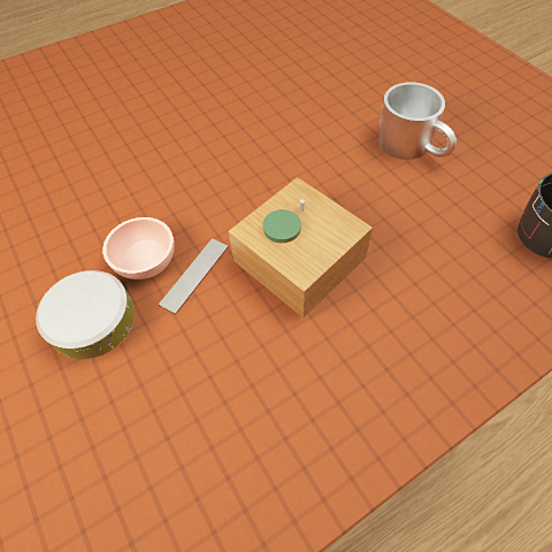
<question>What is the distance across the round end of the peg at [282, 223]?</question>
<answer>Approximately 3.8 centimeters</answer>
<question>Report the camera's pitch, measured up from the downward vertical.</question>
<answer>Approximately 33 degrees</answer>
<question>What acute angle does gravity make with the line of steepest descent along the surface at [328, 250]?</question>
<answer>Approximately 90 degrees</answer>
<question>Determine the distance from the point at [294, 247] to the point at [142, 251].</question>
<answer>Approximately 18.1 centimeters</answer>
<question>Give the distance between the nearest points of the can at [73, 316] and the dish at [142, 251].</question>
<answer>Approximately 0.8 centimeters</answer>
